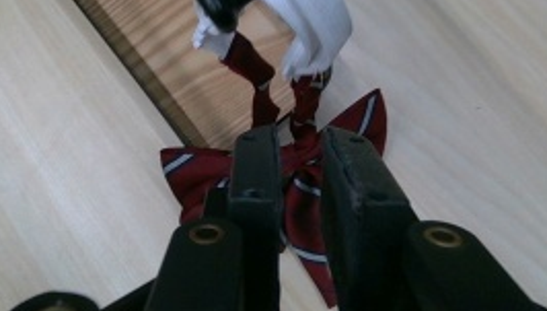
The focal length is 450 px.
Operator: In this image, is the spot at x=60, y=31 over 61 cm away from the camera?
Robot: no
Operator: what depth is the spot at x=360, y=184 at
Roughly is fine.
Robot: It's about 8 cm away.
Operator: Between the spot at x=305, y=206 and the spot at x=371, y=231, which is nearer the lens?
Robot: It's the spot at x=371, y=231.
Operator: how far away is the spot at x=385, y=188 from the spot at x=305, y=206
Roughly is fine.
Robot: Somewhere around 20 cm.
